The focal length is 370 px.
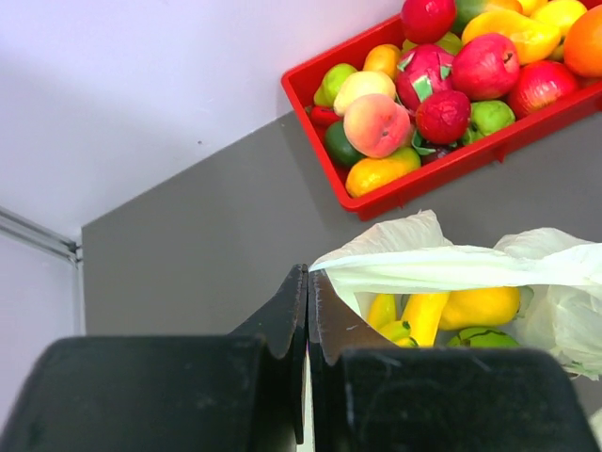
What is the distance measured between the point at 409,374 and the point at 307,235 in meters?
0.51

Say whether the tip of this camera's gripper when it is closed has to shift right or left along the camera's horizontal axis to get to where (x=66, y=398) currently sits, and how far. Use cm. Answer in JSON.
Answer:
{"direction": "left", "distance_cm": 2.1}

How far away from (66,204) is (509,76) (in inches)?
28.48

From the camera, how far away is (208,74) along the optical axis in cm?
56.1

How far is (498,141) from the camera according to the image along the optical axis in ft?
1.42

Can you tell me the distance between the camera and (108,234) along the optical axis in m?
0.67

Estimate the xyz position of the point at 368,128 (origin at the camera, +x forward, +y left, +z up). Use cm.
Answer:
(44.2, -7.5, 11.8)

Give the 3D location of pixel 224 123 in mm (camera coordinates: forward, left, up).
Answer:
(640, 142, 179)

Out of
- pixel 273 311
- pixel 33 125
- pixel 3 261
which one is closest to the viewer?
pixel 273 311

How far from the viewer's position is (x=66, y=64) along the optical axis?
0.48 meters

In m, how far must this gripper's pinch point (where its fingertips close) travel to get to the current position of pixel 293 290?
0.03

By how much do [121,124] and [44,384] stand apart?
2.062ft

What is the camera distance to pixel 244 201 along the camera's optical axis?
60.5 centimetres

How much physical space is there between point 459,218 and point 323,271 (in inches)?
15.37

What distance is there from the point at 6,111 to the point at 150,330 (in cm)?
36.5

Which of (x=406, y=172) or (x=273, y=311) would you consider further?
(x=406, y=172)

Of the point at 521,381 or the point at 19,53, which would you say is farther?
the point at 19,53

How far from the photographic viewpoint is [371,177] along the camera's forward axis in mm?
474

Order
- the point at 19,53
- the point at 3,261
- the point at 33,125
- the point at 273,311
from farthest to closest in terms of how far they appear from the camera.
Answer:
1. the point at 3,261
2. the point at 33,125
3. the point at 19,53
4. the point at 273,311

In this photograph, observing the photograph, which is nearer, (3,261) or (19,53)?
(19,53)

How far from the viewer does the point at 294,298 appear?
10.7cm

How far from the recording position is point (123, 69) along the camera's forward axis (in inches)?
20.10

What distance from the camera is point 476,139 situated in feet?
1.54

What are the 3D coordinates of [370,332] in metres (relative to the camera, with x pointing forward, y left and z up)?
(0.084, -0.015, -0.024)

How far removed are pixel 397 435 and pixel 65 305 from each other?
771 millimetres

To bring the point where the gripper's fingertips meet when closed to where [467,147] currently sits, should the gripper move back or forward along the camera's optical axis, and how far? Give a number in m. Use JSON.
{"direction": "forward", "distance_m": 0.288}

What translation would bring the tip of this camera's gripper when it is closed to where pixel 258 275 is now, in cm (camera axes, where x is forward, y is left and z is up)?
(38.6, 7.0, -5.2)
